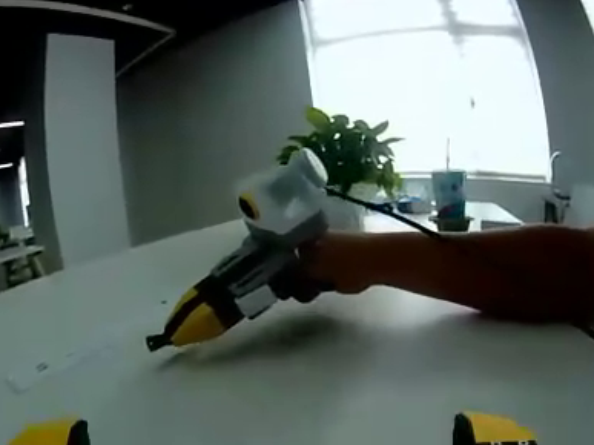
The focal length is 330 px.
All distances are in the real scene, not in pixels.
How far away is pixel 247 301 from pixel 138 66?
3760 mm

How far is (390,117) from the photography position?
218.2cm

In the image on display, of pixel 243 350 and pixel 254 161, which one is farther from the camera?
pixel 254 161

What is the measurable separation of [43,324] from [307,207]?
0.410 metres

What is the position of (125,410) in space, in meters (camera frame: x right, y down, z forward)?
(-0.129, 0.139, 0.190)

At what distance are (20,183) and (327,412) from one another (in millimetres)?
6145

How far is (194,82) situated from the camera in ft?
9.146

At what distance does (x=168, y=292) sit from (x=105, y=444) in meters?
0.327

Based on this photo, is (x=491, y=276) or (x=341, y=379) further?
(x=491, y=276)

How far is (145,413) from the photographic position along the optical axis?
7.40 inches

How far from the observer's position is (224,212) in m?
2.861

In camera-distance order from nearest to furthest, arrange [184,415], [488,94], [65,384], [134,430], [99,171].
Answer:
[134,430] < [184,415] < [65,384] < [488,94] < [99,171]

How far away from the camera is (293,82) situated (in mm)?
2406

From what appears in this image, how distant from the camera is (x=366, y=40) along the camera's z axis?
2.147 metres

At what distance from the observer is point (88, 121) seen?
209.2cm

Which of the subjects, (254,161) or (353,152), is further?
(254,161)

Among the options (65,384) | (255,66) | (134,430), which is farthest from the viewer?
(255,66)

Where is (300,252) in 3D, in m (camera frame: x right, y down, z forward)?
(0.003, 0.026, 0.287)

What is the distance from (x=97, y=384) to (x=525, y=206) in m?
2.321

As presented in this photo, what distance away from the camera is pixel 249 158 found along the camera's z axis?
8.750 ft

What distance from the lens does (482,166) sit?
191.6cm

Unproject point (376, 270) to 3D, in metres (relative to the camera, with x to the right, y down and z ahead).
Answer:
(0.075, 0.044, 0.296)

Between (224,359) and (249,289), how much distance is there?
2.83 inches
